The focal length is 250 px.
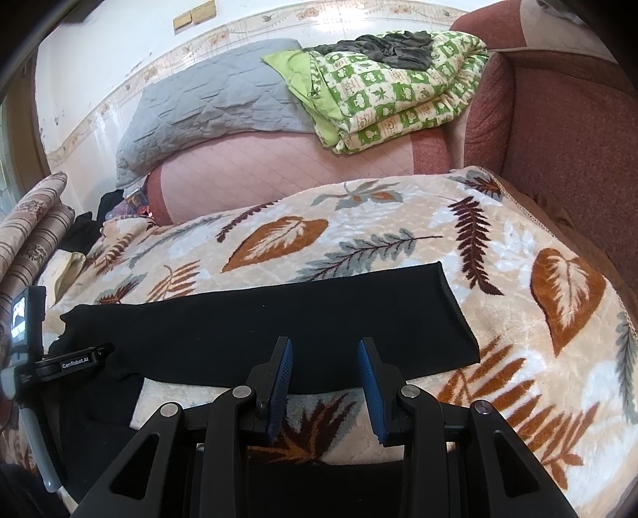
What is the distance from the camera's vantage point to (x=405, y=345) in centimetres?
17.2

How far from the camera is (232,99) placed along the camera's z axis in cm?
41.2

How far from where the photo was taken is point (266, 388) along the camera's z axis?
8.1 centimetres

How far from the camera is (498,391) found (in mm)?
133

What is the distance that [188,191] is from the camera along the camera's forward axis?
1.749 ft

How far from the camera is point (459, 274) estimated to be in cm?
23.6

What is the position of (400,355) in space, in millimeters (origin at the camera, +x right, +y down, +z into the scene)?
(59, 54, 168)

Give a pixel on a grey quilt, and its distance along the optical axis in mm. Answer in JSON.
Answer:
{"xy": [207, 103], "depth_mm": 415}

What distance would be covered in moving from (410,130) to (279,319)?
463mm

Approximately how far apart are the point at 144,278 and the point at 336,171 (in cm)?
44.0

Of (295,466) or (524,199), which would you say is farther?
(524,199)

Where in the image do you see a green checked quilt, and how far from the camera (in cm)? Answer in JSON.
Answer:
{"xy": [390, 91], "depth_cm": 33.8}

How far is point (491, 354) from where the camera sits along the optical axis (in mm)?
157

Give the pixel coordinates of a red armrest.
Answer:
(558, 139)

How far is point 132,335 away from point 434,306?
1.096 feet

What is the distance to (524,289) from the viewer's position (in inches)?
7.78

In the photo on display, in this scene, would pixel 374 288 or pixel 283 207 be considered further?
pixel 283 207

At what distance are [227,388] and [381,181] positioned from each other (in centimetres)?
46.5

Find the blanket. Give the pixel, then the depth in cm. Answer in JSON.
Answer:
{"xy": [518, 358], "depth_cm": 14.5}

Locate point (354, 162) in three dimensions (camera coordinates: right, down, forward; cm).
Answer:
(7.2, -25.9, 48.5)

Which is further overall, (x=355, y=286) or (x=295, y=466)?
(x=355, y=286)
